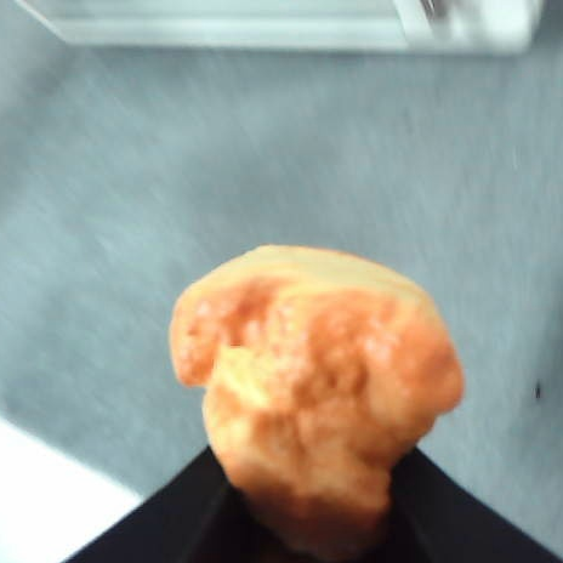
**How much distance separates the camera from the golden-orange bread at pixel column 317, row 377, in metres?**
The golden-orange bread at pixel column 317, row 377 lies at roughly 0.080 metres from the camera.

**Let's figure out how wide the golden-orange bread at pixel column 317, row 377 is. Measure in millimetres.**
The breadth of the golden-orange bread at pixel column 317, row 377 is about 42 millimetres.

